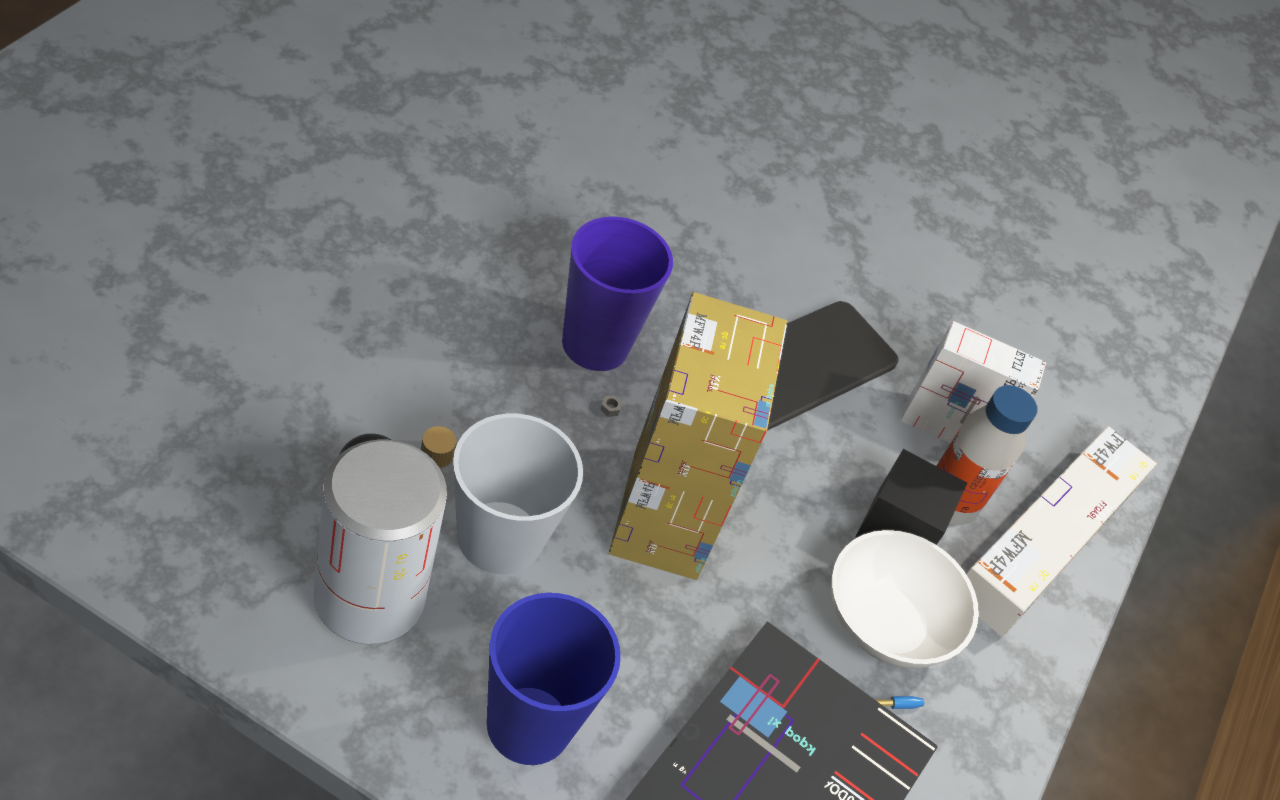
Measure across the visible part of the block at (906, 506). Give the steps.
Physical size ≈ 5.0 cm
Endpoints: (877, 492), (947, 526)
Size in the image = √((947 − 877)² + (526 − 492)²) = 78 px
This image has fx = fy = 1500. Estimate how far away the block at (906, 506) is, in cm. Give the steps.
Depth = focal length × physical size ÷ size in the image = 1500 × 5.0 ÷ 78 = 96.2 cm
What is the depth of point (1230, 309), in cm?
124.0
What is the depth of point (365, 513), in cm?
79.8
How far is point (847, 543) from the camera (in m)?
1.01
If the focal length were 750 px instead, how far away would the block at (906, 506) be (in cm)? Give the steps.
Depth = focal length × physical size ÷ size in the image = 750 × 5.0 ÷ 78 = 48.1 cm
